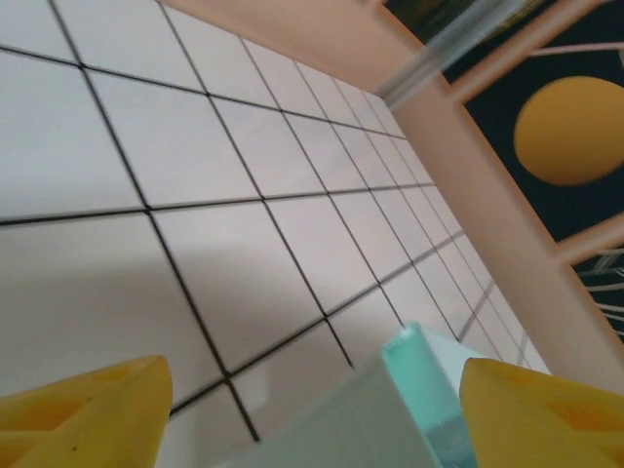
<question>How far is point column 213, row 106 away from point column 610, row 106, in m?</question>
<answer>0.650 m</answer>
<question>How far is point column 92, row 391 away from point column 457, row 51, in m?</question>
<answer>0.808 m</answer>
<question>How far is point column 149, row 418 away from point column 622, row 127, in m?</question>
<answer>0.782 m</answer>
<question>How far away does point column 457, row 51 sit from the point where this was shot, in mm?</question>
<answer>714 mm</answer>
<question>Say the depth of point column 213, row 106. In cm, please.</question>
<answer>30.8 cm</answer>
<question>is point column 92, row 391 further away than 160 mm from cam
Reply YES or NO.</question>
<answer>NO</answer>
